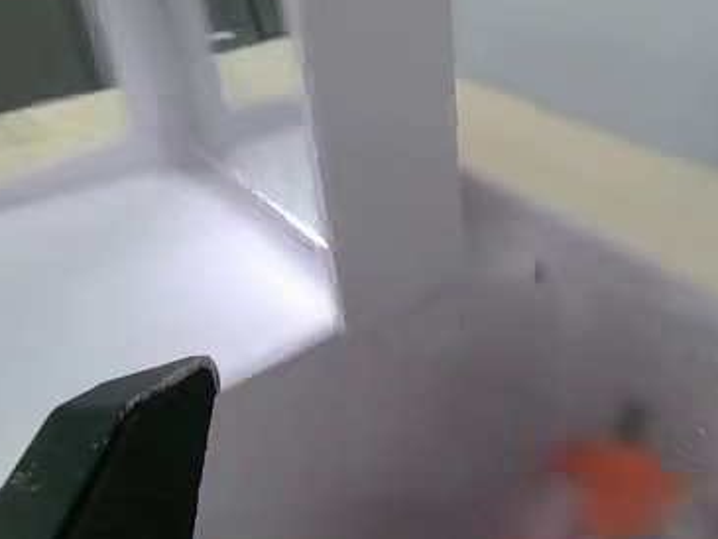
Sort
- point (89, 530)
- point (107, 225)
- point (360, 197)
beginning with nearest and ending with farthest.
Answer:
point (89, 530), point (360, 197), point (107, 225)

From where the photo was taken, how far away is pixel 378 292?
186 millimetres

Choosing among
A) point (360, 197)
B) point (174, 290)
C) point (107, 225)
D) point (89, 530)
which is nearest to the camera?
point (89, 530)

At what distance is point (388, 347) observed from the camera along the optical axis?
0.637 feet

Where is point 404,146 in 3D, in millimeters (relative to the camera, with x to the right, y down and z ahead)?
(10, -27, 172)

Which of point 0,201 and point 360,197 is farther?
point 0,201

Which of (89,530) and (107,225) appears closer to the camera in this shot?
(89,530)

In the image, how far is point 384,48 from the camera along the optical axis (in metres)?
0.158

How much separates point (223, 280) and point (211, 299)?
11 mm

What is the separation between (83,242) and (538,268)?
0.144 metres

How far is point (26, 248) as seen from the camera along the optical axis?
252 mm

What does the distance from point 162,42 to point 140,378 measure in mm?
229

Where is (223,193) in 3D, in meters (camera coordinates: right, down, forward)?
(-0.047, -0.026, 0.275)

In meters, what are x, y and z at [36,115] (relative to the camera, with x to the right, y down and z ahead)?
(-0.286, -0.136, 0.711)

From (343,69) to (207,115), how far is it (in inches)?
6.52

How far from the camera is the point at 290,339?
183 mm

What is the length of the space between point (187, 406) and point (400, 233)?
99 mm

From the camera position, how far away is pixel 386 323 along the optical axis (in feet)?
0.627

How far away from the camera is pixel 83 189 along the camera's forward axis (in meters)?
0.287

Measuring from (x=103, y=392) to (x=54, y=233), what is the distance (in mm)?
195

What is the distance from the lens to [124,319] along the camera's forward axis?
0.694 feet

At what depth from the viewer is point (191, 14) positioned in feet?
0.945
